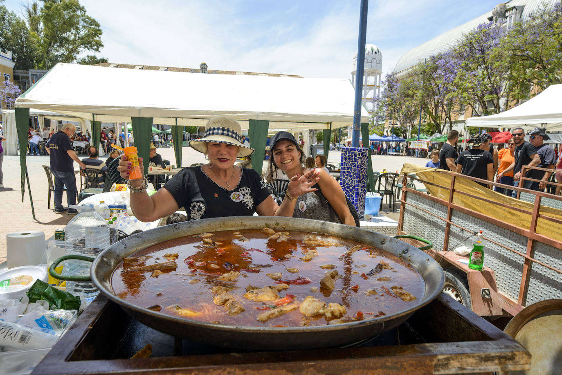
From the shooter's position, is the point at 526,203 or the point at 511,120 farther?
the point at 511,120

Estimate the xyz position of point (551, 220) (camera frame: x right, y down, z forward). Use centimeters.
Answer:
(248, 30, 303)

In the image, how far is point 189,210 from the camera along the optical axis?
2695 millimetres

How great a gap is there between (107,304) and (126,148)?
108cm

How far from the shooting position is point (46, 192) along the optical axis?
10.5 m

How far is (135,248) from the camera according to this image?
6.06ft

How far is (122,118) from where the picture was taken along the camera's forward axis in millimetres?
14227

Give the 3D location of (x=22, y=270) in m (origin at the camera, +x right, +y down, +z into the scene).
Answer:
(-1.71, 0.55, 2.19)

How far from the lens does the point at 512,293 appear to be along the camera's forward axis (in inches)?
139

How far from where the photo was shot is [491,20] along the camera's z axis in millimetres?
42062

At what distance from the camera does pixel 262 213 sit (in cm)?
295

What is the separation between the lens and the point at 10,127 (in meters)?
21.7

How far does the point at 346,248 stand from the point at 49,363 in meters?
1.53

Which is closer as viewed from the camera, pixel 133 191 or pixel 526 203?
pixel 133 191

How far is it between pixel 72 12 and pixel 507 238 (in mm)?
46032

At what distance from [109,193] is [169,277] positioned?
11.2 ft

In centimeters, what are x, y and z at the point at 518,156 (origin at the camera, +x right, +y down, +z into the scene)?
(629, -82, 877)

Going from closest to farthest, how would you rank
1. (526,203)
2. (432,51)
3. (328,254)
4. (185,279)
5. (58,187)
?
(185,279) → (328,254) → (526,203) → (58,187) → (432,51)

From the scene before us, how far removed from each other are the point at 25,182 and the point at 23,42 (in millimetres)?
43554

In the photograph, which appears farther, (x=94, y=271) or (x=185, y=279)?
(x=185, y=279)

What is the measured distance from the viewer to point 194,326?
94cm

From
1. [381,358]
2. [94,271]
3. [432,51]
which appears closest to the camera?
[381,358]

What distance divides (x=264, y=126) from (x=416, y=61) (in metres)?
71.7
